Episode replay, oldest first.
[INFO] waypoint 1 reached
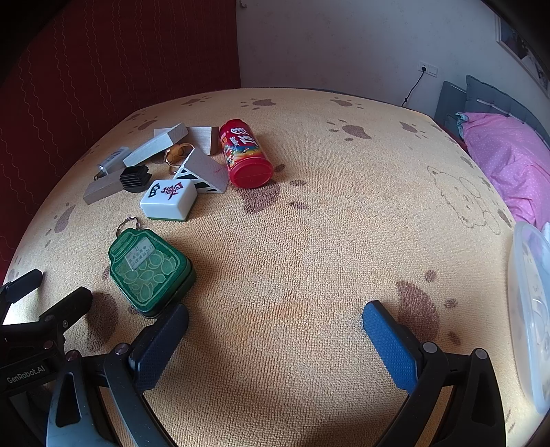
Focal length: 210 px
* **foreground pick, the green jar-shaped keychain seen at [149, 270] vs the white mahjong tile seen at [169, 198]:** The green jar-shaped keychain.
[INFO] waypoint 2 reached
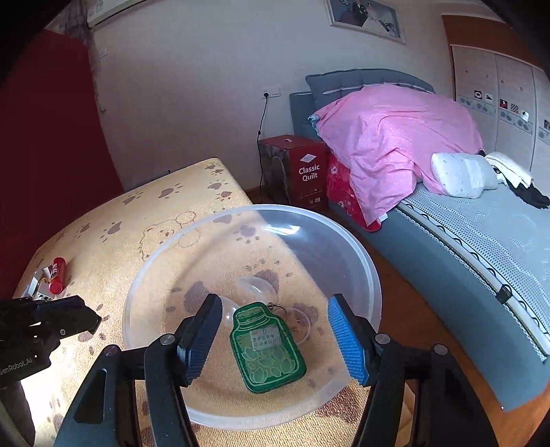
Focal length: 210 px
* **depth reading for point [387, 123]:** 79.6 centimetres.
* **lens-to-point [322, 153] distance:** 128.7 centimetres.
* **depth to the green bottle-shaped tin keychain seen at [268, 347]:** 13.2 centimetres.
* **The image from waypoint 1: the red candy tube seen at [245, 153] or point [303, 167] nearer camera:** The red candy tube seen at [245, 153].
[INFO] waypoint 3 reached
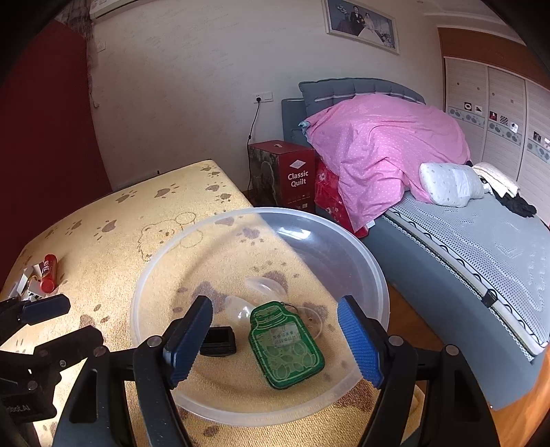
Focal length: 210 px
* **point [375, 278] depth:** 16.6 centimetres.
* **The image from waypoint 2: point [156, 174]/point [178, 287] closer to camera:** Point [178, 287].
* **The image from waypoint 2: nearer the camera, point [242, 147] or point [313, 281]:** Point [313, 281].
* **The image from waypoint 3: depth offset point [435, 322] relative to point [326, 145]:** -49.9 centimetres.
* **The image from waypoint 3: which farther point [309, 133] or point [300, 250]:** Point [309, 133].
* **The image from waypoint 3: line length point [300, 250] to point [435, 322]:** 94.5 centimetres.
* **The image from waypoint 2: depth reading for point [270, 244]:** 24.7 centimetres.
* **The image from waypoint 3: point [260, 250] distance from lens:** 24.9 centimetres.
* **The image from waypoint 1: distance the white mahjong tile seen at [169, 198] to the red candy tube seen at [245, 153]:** 6.6 centimetres.
